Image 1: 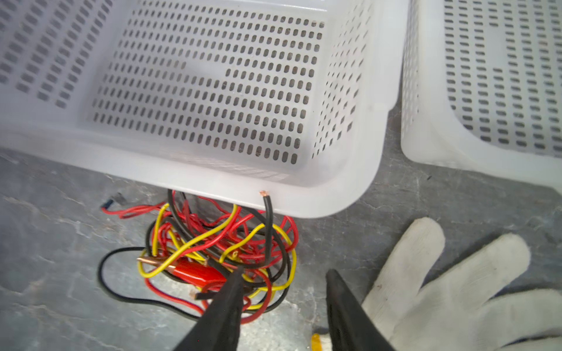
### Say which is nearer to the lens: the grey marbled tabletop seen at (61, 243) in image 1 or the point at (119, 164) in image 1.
the point at (119, 164) in image 1

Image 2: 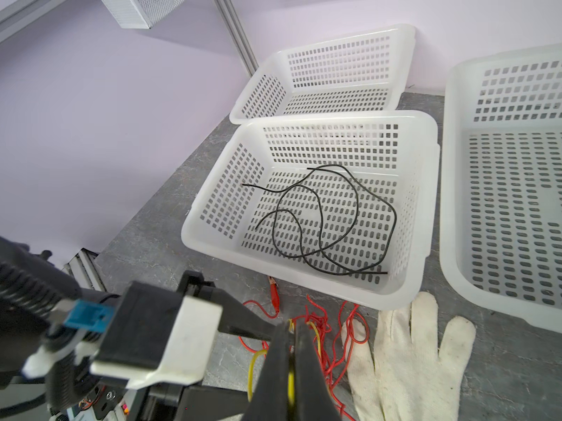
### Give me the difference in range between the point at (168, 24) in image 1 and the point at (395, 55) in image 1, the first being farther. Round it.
approx. 14cm

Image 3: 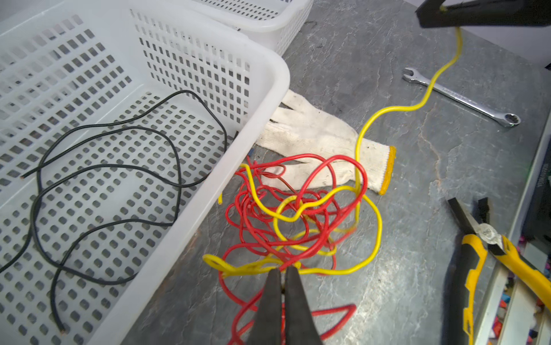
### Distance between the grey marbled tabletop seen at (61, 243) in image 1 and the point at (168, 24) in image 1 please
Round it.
approx. 26cm

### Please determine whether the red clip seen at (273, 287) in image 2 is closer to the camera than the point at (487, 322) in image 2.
no

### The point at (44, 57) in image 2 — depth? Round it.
approx. 48cm

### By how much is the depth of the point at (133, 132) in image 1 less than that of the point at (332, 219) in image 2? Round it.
19cm

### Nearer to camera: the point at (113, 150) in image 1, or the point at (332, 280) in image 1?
the point at (332, 280) in image 1

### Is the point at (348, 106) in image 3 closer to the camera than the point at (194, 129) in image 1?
no

